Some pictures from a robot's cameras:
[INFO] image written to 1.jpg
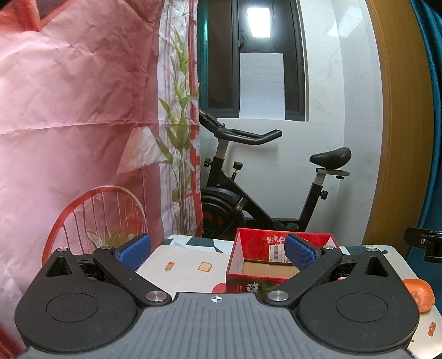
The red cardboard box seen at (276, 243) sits 59.7cm from the camera.
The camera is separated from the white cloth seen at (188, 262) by 64.1cm.
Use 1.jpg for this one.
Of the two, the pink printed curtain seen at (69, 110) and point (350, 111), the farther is point (350, 111).
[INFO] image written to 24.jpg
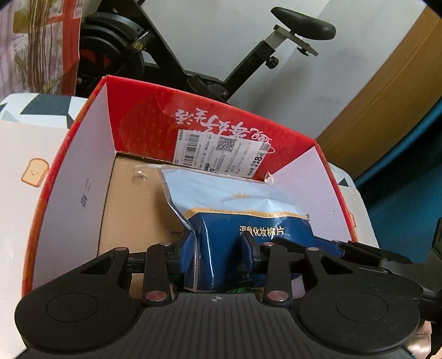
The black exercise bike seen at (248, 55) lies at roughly 65.5cm from the camera.
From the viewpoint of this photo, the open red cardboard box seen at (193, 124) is 23.9cm away.
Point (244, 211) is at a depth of 17.2cm.
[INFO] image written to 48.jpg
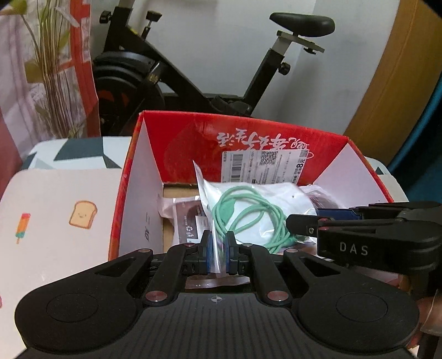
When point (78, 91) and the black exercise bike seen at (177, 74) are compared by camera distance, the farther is the black exercise bike seen at (177, 74).
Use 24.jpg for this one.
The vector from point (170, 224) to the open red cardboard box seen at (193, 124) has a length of 12.4cm.
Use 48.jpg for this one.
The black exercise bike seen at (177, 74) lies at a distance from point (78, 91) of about 36.1cm.
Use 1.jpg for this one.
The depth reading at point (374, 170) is 76.1cm.
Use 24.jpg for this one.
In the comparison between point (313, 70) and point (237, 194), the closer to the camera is point (237, 194).
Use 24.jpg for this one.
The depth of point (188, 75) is 69.2cm.
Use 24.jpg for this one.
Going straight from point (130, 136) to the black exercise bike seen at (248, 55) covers 63.5cm.
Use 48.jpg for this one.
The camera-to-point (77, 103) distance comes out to 45.0cm.
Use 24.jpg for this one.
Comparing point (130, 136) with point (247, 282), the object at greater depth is point (130, 136).
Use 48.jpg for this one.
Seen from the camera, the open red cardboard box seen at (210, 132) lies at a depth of 23.6cm.
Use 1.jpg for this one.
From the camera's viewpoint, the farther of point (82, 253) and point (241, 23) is point (241, 23).
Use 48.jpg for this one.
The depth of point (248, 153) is 26.6cm.
